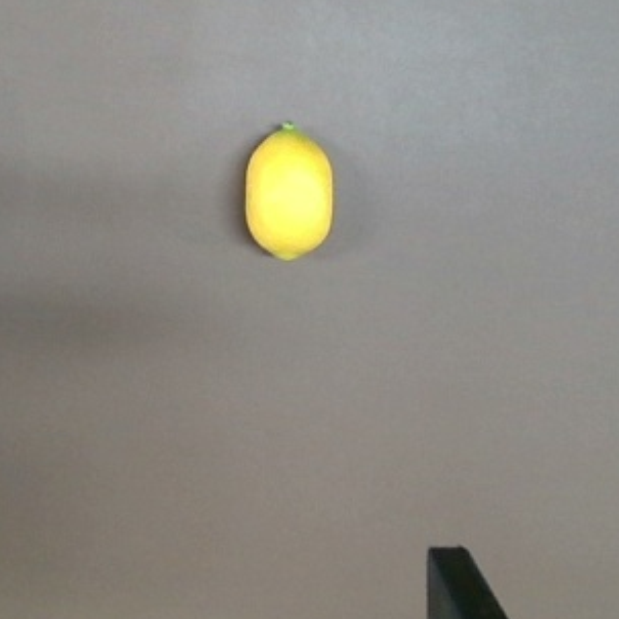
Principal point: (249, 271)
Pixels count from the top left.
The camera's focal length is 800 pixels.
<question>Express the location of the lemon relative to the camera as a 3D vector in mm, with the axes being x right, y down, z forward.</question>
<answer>(25, -58, 514)</answer>
